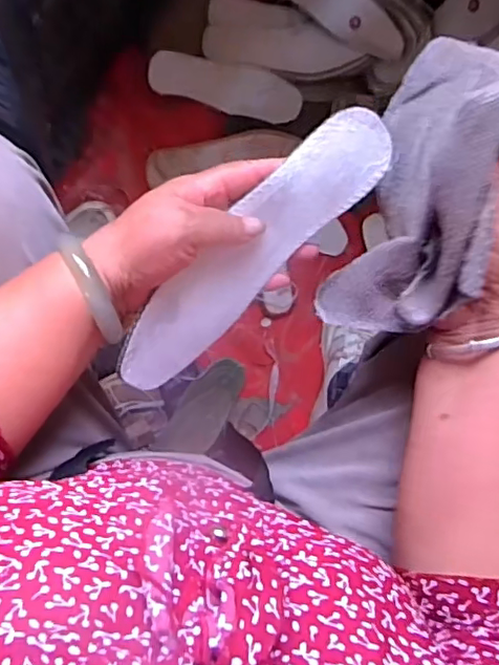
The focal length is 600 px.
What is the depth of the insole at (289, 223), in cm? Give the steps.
Edges: (119, 376), (382, 121)
Actual size ≈ 23.8 cm
Apparent size = √((382 - 119)² + (376 - 121)²) = 366 px
Depth = focal length · actual size / apparent size = 600 · 23.8 / 366 = 39.0 cm
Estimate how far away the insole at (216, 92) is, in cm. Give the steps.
Edges: (147, 69), (302, 104)
Actual size ≈ 21.8 cm
Apparent size = √((302 - 147)² + (104 - 69)²) = 159 px
Depth = focal length · actual size / apparent size = 600 · 21.8 / 159 = 82.3 cm
